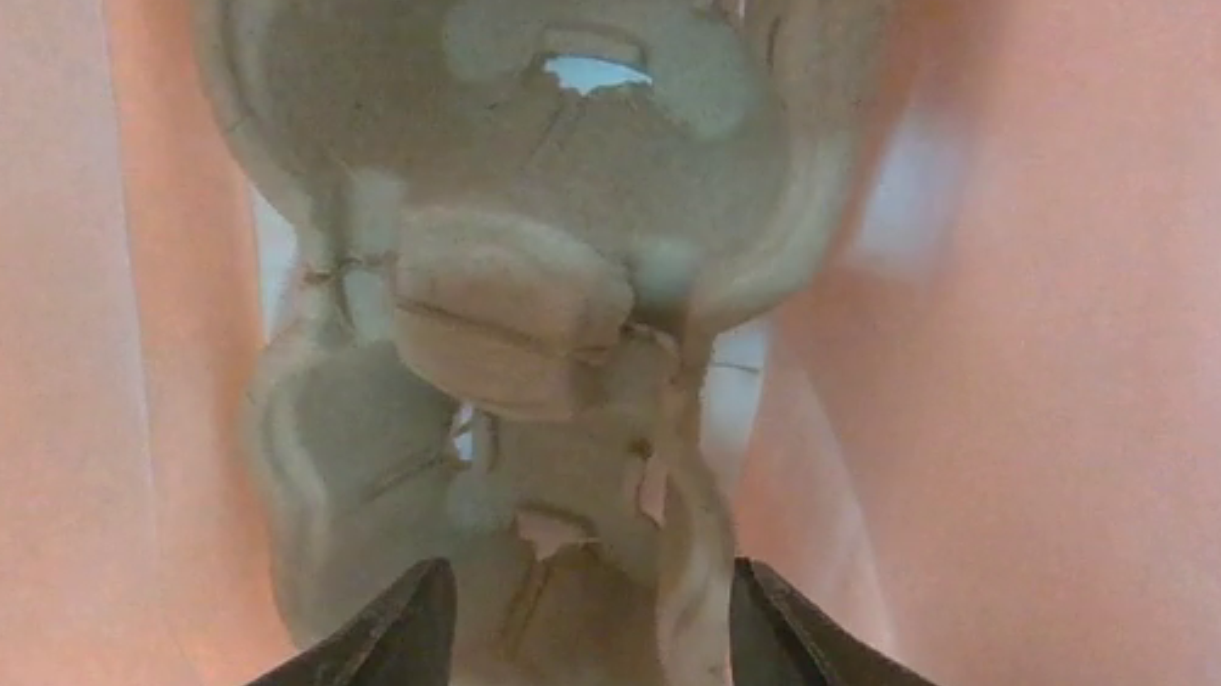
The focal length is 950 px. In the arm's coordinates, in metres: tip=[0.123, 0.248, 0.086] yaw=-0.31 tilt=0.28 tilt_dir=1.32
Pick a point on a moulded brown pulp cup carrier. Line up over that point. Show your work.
Moulded brown pulp cup carrier: pixel (563, 327)
Spot straight below the gripper: (593, 523)
Error right in the image: about -0.003 m
Error up in the image: about 0.041 m
Image right, in the arm's axes = (cos(yaw), sin(yaw)) = (cos(-0.31), sin(-0.31)) = (0.952, -0.305)
Image up, in the arm's axes = (-sin(yaw), cos(yaw)) = (0.305, 0.952)
Move = error right * image right + error up * image up = -0.003 * (0.952, -0.305) + 0.041 * (0.305, 0.952) = (0.010, 0.040) m
New position = tip + move = (0.123, 0.248) + (0.010, 0.040) = (0.133, 0.288) m
Length of the move = sqrt(0.010^2 + 0.040^2) = 0.041 m
Lined up to begin with (within 0.02 m)? 0.041 >= 0.02, so no
